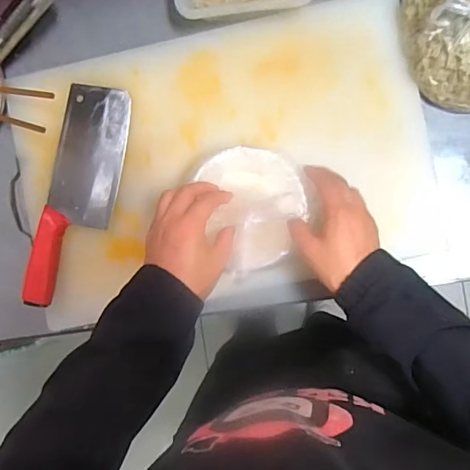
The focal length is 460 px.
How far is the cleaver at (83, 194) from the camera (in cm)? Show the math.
Endpoints: (104, 86), (50, 305)
Actual size: about 30.6 cm
Size in pixels = sqrt((104 - 50)^2 + (305 - 86)^2) = 226 px
Depth = focal length * actual size / size in pixels = 460 * 30.6 / 226 = 62.3 cm
